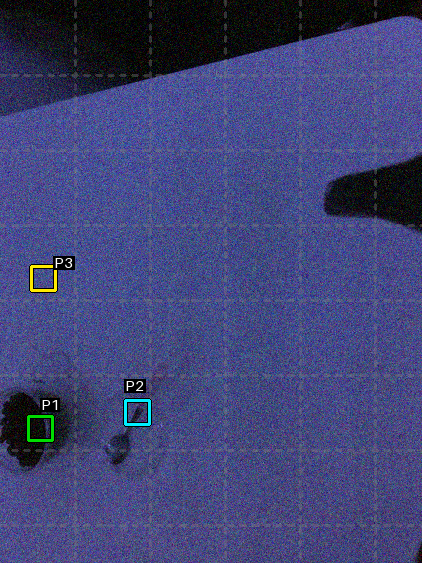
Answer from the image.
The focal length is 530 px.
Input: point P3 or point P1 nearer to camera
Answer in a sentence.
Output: Of point P3 and point P1, the shallower in depth is point P1.
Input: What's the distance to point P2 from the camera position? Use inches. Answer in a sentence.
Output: Point P2 lies at roughly 21.6 inches from the camera.
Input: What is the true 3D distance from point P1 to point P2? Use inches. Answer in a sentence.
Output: Measured in 3D, the distance from point P1 to point P2 is 3.8 inches.
